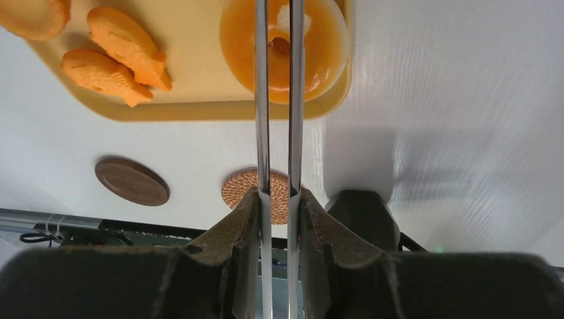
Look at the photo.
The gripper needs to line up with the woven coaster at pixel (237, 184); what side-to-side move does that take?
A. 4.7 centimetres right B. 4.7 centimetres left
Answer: B
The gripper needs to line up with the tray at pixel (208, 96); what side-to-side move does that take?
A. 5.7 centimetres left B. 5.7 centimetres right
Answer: A
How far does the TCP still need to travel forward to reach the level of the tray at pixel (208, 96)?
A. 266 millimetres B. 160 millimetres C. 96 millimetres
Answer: C
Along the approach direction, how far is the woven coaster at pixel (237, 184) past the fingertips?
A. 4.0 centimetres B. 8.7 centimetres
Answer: B
